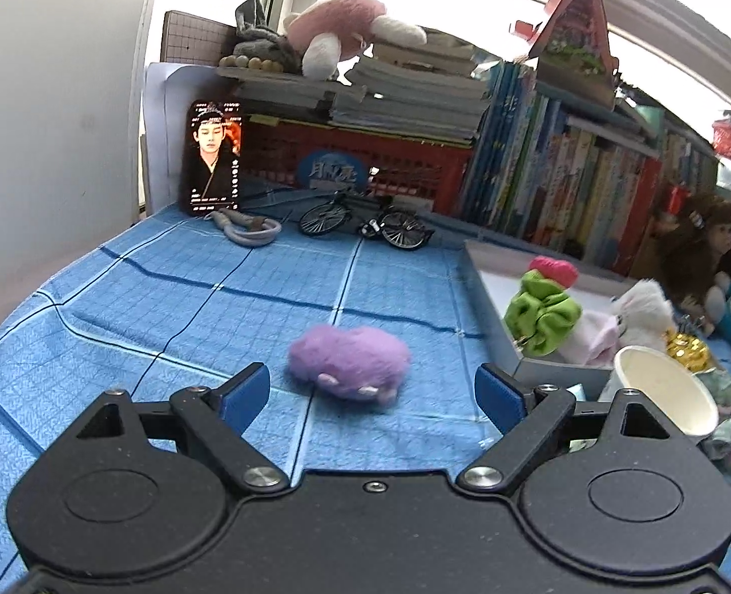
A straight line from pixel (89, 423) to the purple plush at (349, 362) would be 162 mm long.
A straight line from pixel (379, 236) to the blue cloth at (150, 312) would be 314 mm long.
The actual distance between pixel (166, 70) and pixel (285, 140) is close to 212 mm.
